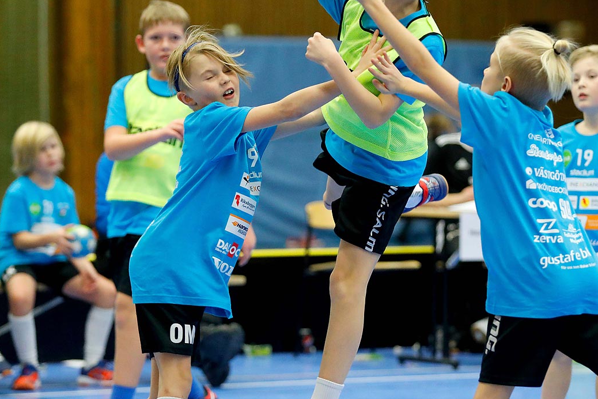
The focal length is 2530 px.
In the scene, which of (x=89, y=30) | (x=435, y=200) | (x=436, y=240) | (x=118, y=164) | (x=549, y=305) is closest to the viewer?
(x=549, y=305)

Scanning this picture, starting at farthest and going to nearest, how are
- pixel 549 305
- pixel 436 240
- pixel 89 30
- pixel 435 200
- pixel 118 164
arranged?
pixel 89 30
pixel 436 240
pixel 118 164
pixel 435 200
pixel 549 305

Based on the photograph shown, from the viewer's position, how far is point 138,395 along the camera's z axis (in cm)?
1291

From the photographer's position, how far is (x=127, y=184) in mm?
10226

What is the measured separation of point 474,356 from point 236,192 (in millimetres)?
10201

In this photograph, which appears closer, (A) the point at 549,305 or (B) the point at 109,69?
(A) the point at 549,305

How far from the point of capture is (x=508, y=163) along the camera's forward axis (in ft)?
23.3

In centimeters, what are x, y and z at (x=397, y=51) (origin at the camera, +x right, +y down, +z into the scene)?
(28, -41, 705)

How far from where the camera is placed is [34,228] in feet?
48.0

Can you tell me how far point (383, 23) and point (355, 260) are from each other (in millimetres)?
1280

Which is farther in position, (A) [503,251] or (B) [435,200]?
(B) [435,200]

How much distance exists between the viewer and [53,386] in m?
14.1

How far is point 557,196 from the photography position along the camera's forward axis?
7.31 m

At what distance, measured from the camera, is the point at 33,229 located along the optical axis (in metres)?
14.6

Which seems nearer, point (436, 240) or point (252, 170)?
point (252, 170)

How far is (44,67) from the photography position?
23.5m

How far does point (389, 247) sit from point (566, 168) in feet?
32.0

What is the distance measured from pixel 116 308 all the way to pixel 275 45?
15.5 m

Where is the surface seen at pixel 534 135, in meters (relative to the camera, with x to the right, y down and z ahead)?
(0.67, -0.18, 7.22)

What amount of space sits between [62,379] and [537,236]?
785 centimetres

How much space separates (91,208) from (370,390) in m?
10.9

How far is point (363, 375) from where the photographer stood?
15.3m

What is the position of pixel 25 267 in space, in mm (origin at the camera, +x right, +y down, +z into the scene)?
(-1569, 388, 14525)
